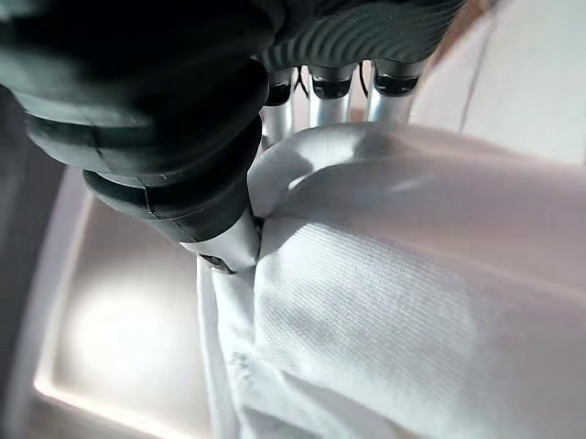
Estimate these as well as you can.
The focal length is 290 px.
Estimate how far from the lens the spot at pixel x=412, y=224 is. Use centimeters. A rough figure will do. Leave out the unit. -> 9
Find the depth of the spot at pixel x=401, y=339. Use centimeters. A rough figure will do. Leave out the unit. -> 8
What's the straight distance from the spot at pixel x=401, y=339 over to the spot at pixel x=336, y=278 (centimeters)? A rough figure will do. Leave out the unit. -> 3
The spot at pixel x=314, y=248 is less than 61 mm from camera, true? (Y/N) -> N.
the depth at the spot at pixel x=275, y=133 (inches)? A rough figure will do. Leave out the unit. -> 5
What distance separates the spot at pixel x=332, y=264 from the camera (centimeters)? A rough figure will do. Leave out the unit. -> 8
